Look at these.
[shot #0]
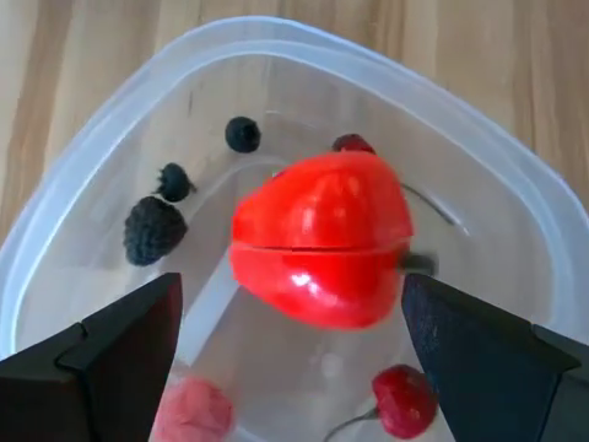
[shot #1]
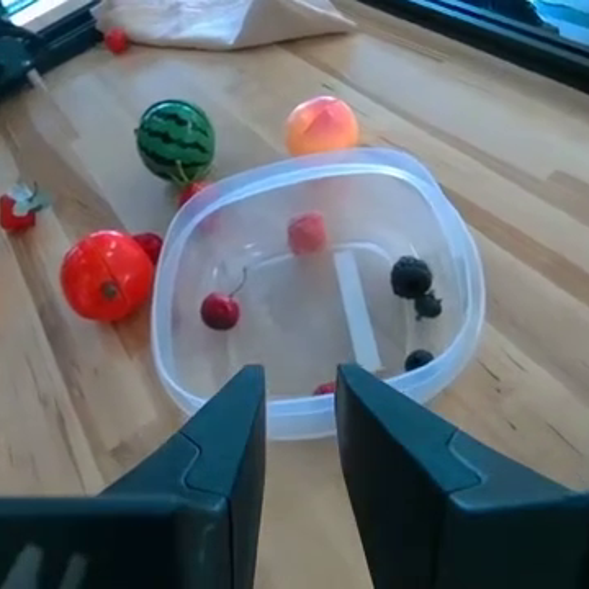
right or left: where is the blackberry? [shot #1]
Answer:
right
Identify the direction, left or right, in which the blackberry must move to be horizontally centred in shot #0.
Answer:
right
